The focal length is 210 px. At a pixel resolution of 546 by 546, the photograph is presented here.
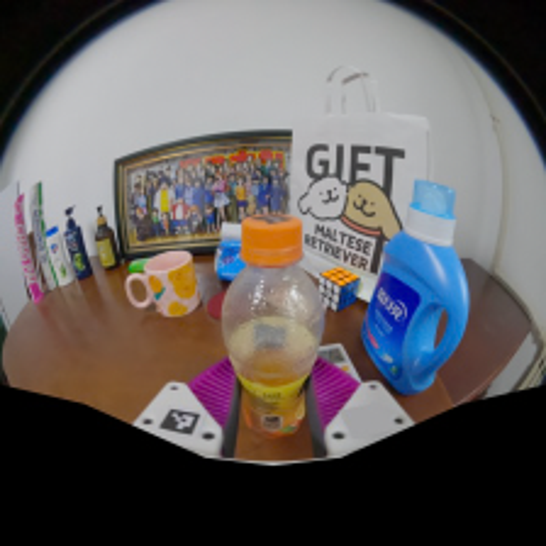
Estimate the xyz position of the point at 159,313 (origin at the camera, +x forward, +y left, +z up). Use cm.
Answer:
(36.6, 22.3, -8.0)

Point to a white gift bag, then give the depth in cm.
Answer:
(364, 166), 30.6 cm

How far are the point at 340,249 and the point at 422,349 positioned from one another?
0.834 feet

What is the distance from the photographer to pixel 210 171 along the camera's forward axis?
1.786ft

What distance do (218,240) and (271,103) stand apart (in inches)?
18.45

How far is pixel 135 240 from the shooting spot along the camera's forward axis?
0.585 meters

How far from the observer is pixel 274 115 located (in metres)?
0.525

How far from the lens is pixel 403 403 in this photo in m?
0.193

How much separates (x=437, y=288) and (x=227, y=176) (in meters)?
0.565

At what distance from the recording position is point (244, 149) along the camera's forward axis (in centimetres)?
53.8

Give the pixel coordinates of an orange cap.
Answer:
(271,242)

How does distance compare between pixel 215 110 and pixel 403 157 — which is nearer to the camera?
pixel 403 157

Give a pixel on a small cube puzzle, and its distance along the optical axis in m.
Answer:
(344, 283), 0.352 m

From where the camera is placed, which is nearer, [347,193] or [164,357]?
[164,357]

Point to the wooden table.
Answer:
[86, 342]

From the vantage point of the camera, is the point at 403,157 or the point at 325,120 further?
the point at 325,120

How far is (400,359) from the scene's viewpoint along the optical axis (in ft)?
0.672

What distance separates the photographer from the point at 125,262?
0.591 metres

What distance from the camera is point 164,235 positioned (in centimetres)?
58.8

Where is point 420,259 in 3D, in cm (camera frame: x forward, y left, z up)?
(17.3, -14.3, 1.2)

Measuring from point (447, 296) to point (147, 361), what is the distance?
1.266 feet

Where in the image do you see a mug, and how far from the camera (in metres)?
(166, 283), 0.325 metres

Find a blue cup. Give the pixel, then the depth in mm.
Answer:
(230, 252), 460 mm
